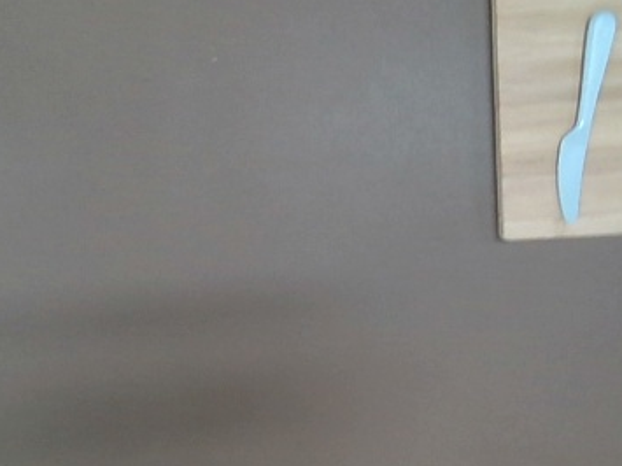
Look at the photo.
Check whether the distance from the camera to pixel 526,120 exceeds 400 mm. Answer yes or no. Yes.
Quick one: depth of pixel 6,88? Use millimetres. 605 mm.
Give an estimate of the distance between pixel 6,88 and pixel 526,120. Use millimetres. 454 mm.
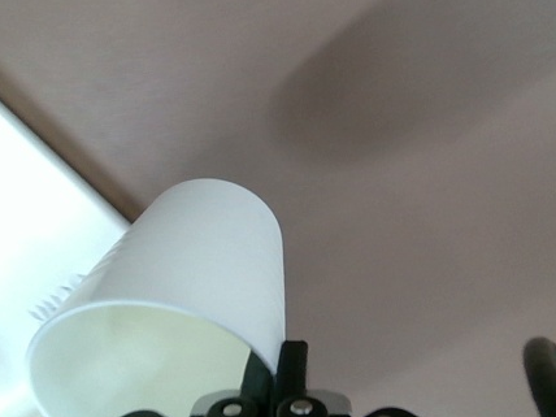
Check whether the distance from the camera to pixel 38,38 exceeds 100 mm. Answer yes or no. Yes.
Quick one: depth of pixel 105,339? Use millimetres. 178 mm.
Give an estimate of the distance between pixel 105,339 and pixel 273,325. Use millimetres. 65 mm.
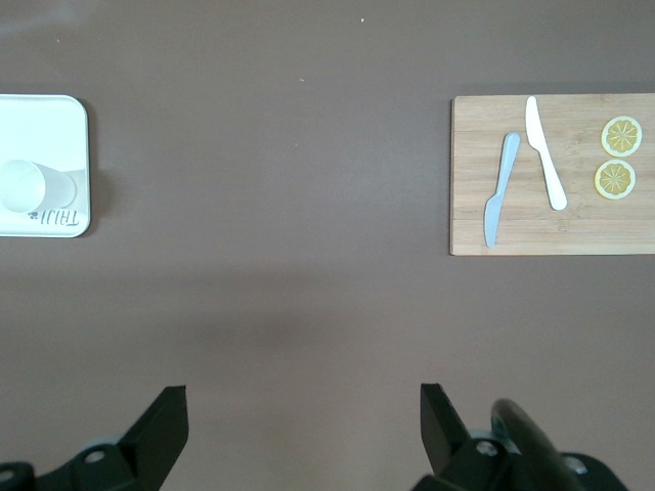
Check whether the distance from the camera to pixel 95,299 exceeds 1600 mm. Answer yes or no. No.
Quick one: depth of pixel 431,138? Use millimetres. 609 mm.
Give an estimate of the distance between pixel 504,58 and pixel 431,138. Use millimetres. 162 mm.
